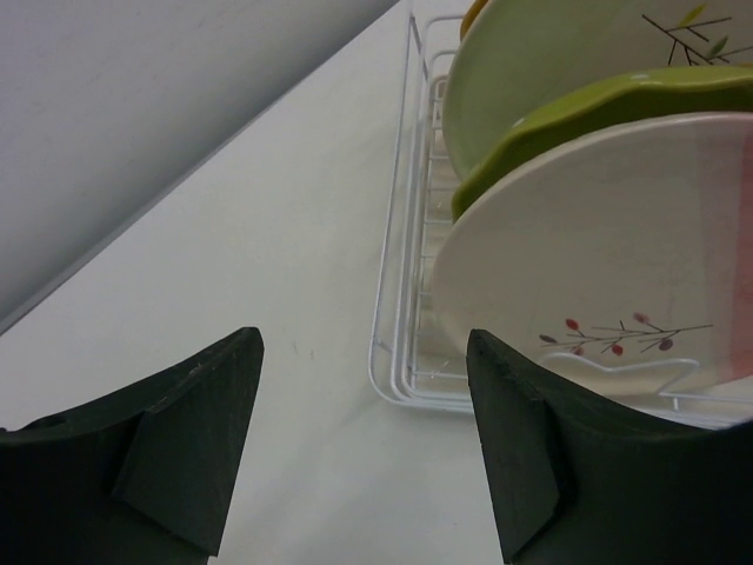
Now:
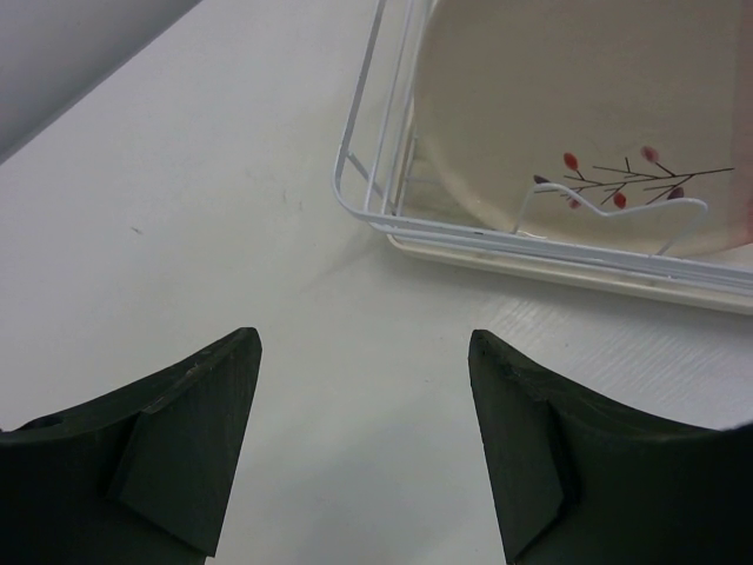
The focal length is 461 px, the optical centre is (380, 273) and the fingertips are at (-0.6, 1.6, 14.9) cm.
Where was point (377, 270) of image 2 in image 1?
[392, 417]
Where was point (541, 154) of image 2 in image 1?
[546, 320]
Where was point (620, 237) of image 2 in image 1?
[622, 380]
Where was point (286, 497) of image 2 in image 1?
out of view
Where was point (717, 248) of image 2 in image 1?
[708, 384]
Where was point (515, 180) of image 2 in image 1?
[522, 337]
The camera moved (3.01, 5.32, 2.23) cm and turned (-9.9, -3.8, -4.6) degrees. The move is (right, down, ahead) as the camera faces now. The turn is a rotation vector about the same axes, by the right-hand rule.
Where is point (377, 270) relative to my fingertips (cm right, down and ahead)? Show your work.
Same point in image 1: (392, 417)
Lens distortion: small
Without the rotation = (392, 417) rotated by (9.9, 3.8, 4.6) degrees = (414, 335)
Disparity in y = 335 − 270 = 65 px
Pixels from centre = 335 − 273 = 62 px
Depth = (focal length × move down − pixels from centre × move ahead) / disparity = (461 × 5.32 − 62 × 2.23) / 65 = (2452.52 − 138.26) / 65 = 2314.26 / 65 = 35.6 cm
Right of the camera = (x − centre x) × depth / focal length = (377 − 380) × 35.6 / 461 = -0.2 cm
Down from the camera = (y − centre y) × depth / focal length = (270 − 273) × 35.6 / 461 = -0.2 cm
Offset = (right, down, depth) − fingertips = (-0.2, -0.2, 35.6) − (-0.6, 1.6, 14.9) = (0.4, -1.8, 20.7) cm
Between the fingers? no
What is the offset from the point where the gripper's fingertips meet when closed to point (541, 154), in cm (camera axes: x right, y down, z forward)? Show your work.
Same point in image 1: (546, 320)
Lens distortion: small
Without the rotation = (546, 320) rotated by (9.9, 3.8, 4.6) degrees = (579, 255)
Disparity in y = 255 − 154 = 101 px
Pixels from centre = 255 − 273 = -18 px
Depth = (focal length × move down − pixels from centre × move ahead) / disparity = (461 × 5.32 − (-18) × 2.23) / 101 = (2452.52 − (-40.14)) / 101 = 2492.66 / 101 = 24.7 cm
Right of the camera = (x − centre x) × depth / focal length = (541 − 380) × 24.7 / 461 = 8.6 cm
Down from the camera = (y − centre y) × depth / focal length = (154 − 273) × 24.7 / 461 = -6.4 cm
Offset = (right, down, depth) − fingertips = (8.6, -6.4, 24.7) − (-0.6, 1.6, 14.9) = (9.2, -8.0, 9.8) cm
Between the fingers? no
